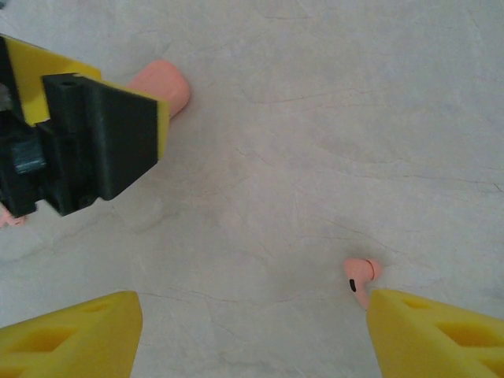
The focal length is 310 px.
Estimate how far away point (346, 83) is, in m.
0.213
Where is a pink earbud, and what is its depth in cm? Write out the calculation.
Pixel: (360, 276)
Endpoints: (363, 258), (363, 306)
Span in pixels = 306 - 258 = 48 px
True span ≈ 3.0 cm
Depth = focal length × true span / span in pixels = 310 × 3.0 / 48 = 19.4 cm
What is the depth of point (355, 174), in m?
0.204
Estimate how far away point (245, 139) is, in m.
0.229
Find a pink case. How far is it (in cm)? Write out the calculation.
Pixel: (161, 83)
Endpoints: (142, 70), (187, 103)
Span in pixels = √((187 - 142)² + (103 - 70)²) = 56 px
True span ≈ 4.4 cm
Depth = focal length × true span / span in pixels = 310 × 4.4 / 56 = 24.4 cm
